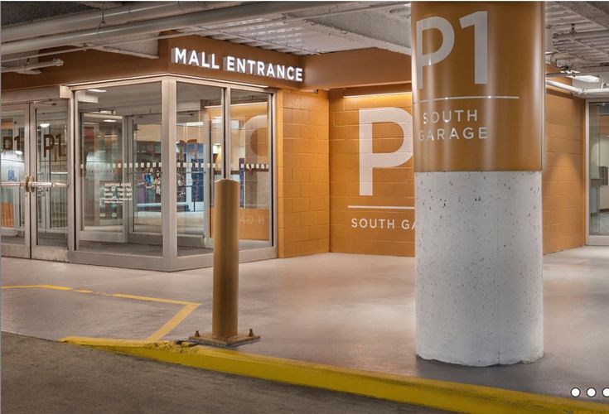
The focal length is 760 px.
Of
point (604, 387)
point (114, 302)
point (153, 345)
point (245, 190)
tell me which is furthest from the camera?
point (245, 190)

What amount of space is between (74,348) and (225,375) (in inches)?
64.4

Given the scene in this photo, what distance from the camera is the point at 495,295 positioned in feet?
18.1

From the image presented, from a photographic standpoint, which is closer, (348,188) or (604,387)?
(604,387)

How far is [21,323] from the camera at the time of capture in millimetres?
7602

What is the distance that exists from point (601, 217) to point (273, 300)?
9851 millimetres

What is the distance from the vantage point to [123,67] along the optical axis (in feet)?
38.1

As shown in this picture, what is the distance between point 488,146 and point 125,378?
318 centimetres

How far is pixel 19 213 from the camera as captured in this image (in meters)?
14.2

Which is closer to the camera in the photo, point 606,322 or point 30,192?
point 606,322

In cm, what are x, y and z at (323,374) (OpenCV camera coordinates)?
(14, 119, 538)

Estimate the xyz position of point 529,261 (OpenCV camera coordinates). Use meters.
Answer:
(1.67, 0.40, 5.61)

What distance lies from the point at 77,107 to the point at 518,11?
900cm

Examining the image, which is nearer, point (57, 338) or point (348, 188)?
point (57, 338)

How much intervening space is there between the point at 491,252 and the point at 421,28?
175 cm

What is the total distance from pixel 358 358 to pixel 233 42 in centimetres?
752

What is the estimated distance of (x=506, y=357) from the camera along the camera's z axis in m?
5.52

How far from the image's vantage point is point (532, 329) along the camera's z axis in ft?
18.5

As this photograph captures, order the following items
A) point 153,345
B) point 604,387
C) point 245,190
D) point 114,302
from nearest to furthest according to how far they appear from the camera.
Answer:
point 604,387, point 153,345, point 114,302, point 245,190

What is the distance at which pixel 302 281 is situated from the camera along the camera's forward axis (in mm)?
10359

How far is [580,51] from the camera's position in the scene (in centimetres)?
1266

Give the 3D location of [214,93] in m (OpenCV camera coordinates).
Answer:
(-1.47, -1.84, 12.30)

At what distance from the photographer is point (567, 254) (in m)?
13.9
